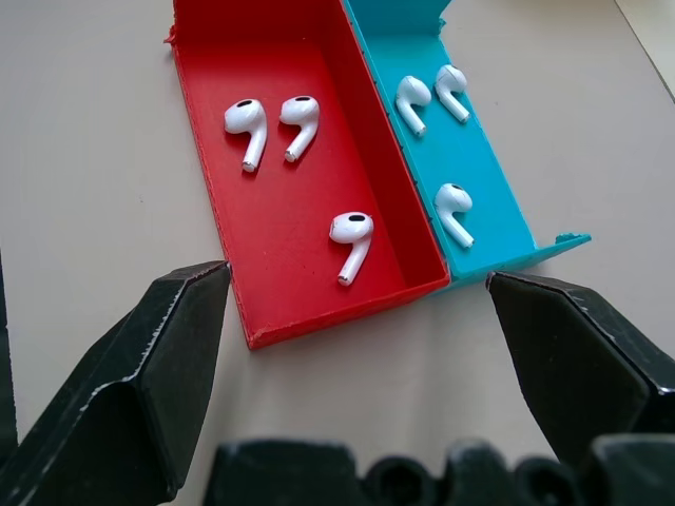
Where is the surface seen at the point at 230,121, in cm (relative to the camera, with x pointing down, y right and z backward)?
(-5.4, -4.2, -17.1)

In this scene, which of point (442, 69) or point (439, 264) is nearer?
point (439, 264)

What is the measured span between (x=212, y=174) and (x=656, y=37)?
12.91 inches

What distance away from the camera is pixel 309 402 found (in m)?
0.150

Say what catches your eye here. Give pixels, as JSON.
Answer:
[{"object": "tray", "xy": [316, 311]}]

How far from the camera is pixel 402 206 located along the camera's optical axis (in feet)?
0.545

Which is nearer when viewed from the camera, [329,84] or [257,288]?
[257,288]

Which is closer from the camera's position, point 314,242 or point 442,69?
point 314,242

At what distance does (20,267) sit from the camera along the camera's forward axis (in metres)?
0.143

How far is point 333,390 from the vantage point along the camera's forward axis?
0.154 meters

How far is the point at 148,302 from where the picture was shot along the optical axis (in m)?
0.069

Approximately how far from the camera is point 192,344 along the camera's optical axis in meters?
0.075

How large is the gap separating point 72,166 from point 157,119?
0.039 meters

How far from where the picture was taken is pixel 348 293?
16.6 centimetres

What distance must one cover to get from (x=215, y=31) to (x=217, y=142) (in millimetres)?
53

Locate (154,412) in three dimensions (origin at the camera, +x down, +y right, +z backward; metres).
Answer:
(0.023, -0.026, -0.059)

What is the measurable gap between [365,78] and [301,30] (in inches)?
2.03

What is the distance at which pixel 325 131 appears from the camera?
19.1 centimetres
